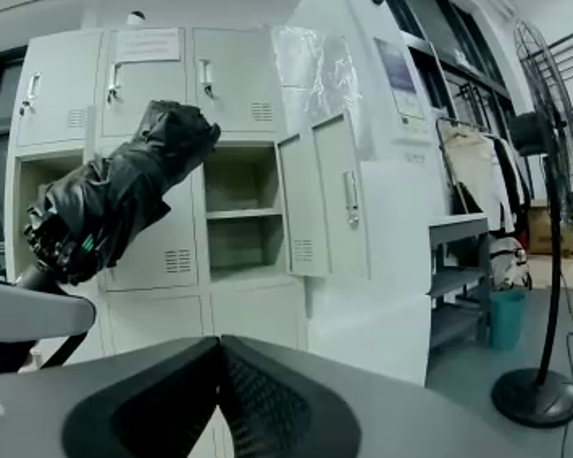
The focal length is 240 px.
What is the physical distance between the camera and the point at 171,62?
24.32 inches

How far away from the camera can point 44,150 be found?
0.45 m

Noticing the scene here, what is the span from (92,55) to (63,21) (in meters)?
1.10

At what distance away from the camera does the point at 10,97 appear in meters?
0.80

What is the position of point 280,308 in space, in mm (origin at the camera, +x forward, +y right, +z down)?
(722, -14, 238)

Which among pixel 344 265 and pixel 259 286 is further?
pixel 259 286

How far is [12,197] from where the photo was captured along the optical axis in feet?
1.33

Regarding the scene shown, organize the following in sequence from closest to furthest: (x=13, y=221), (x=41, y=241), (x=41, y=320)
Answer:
1. (x=41, y=320)
2. (x=41, y=241)
3. (x=13, y=221)

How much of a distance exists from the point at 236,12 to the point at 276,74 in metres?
0.95

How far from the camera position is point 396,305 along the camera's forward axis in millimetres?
825

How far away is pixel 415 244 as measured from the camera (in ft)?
2.88

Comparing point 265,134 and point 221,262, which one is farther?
point 221,262

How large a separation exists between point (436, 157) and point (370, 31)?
42.07 inches

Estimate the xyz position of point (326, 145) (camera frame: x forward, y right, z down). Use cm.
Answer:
(63.6, 11.1, -21.6)

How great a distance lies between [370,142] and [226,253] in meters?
0.83

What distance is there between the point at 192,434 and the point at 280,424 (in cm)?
4.3

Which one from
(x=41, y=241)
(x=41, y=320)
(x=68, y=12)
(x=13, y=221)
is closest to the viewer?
(x=41, y=320)

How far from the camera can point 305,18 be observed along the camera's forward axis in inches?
54.17

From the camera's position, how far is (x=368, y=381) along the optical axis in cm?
7.4

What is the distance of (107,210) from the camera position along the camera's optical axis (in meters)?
0.15

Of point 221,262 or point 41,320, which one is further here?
point 221,262

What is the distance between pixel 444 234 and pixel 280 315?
2.921 ft

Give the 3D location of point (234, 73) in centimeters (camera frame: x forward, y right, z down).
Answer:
(70.1, -14.6, -51.2)
